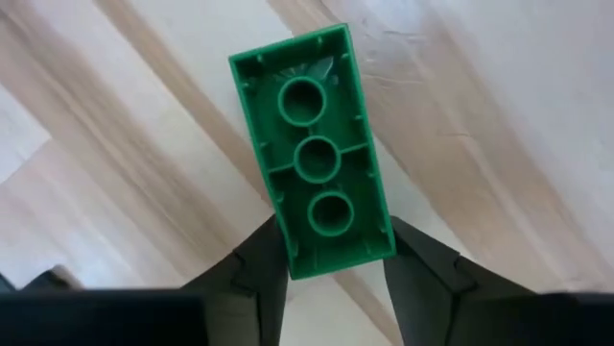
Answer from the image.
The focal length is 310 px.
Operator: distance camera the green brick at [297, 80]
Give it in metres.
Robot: around 0.081 metres
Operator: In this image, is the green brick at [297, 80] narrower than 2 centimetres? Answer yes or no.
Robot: no
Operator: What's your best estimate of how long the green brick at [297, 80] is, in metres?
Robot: around 0.064 metres
